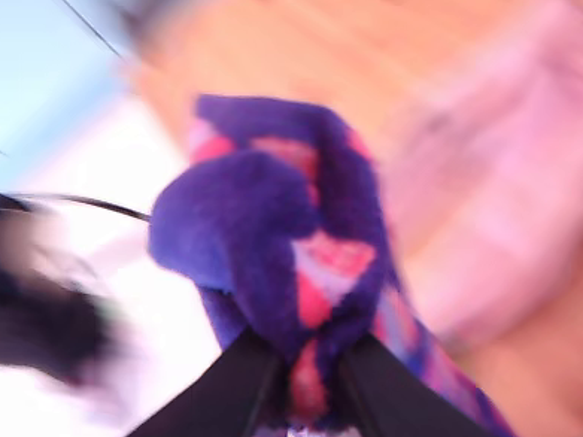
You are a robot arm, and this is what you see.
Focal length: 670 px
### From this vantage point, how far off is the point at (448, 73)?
50.7 centimeters.

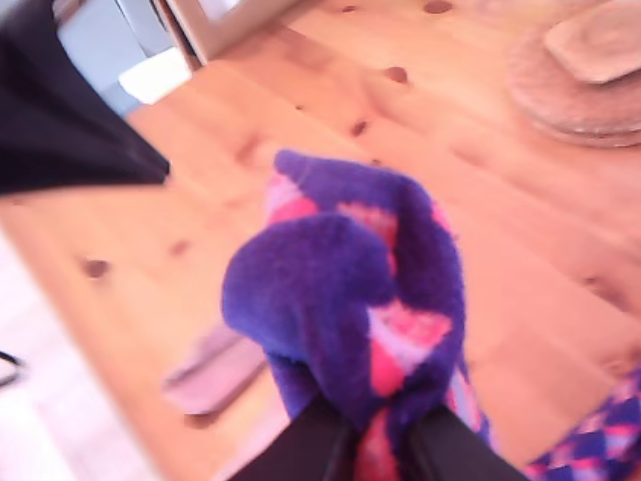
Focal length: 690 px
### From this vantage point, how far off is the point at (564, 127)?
59.6 centimeters.

